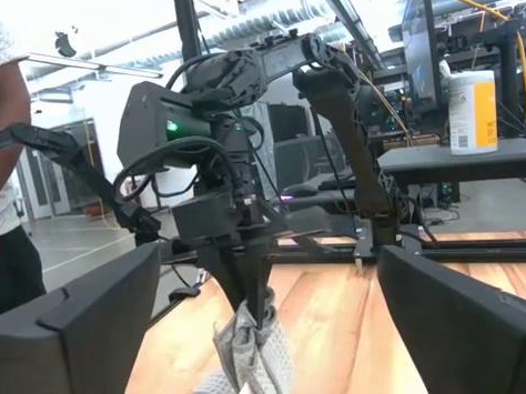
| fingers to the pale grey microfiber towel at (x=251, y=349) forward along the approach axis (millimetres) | 152 |
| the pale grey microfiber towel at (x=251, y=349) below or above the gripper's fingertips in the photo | below |
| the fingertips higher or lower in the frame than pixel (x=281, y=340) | higher |
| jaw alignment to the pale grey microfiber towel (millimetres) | left 2, down 178 |
